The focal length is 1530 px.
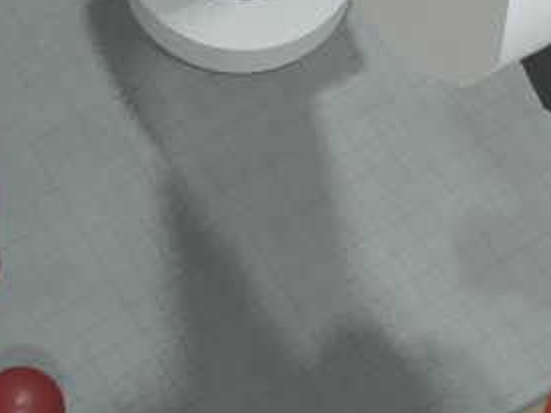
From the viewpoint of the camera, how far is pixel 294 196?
0.748 meters

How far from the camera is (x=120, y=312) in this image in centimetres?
72.1

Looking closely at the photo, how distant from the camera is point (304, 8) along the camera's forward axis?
743 millimetres

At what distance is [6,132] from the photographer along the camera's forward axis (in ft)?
2.446

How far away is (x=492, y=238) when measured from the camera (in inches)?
29.53

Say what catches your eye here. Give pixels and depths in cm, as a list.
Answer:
- ball (20, 410): 66.3 cm

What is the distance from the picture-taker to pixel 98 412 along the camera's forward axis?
705 mm
